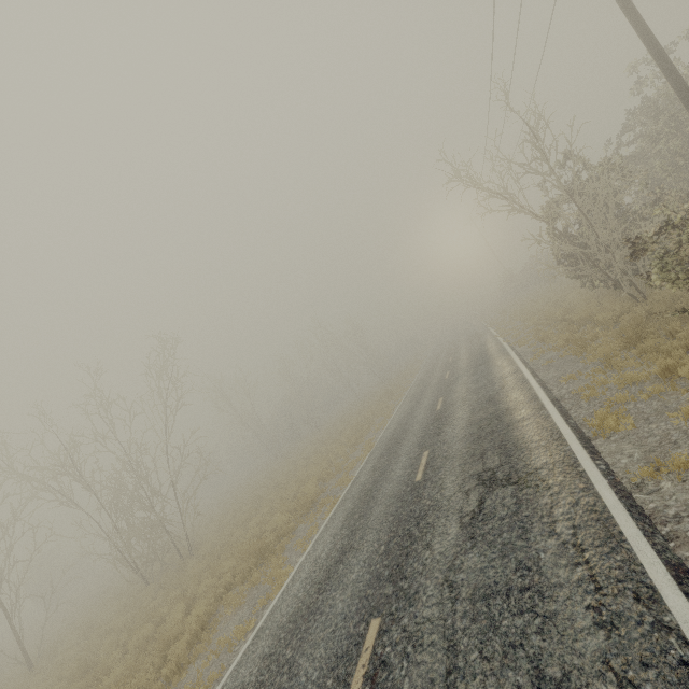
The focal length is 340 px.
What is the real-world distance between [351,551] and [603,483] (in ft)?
16.9

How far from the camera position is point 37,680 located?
1411 cm

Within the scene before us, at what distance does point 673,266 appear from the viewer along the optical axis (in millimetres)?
7953

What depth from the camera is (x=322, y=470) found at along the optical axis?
59.8 ft

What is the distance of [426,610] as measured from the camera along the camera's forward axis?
473 cm

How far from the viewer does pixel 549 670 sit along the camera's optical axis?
10.6 ft

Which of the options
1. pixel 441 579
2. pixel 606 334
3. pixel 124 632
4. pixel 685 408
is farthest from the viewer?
pixel 124 632

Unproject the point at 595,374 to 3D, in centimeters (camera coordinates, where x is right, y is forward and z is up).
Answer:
(660, 904, -78)

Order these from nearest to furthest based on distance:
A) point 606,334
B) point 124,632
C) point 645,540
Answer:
1. point 645,540
2. point 606,334
3. point 124,632

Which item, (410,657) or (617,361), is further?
(617,361)

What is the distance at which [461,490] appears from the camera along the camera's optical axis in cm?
717

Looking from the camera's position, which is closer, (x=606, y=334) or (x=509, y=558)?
(x=509, y=558)

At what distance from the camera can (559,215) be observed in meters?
13.4

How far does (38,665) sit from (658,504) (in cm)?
2427

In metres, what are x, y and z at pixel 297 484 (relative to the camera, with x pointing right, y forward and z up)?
(-2.36, 17.39, -7.09)

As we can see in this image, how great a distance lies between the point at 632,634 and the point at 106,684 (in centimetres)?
1252

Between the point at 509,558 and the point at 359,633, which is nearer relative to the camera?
the point at 509,558

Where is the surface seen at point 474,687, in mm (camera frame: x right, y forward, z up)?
(1303, 3459, -3443)

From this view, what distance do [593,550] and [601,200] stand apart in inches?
455

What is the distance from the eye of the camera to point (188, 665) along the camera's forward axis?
803 centimetres
